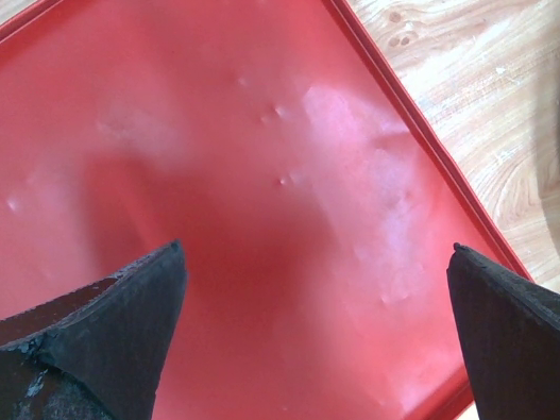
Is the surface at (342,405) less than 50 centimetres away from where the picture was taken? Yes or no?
yes
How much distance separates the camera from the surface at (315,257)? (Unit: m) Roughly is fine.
Looks like 0.20 metres.
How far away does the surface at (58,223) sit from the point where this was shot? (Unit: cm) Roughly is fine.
19 centimetres or so.
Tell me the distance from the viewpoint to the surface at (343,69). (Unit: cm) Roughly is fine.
Roughly 20 centimetres.
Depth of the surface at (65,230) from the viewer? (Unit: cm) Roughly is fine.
Estimated at 19 centimetres.
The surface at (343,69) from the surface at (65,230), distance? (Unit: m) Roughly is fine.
It's about 0.13 metres.
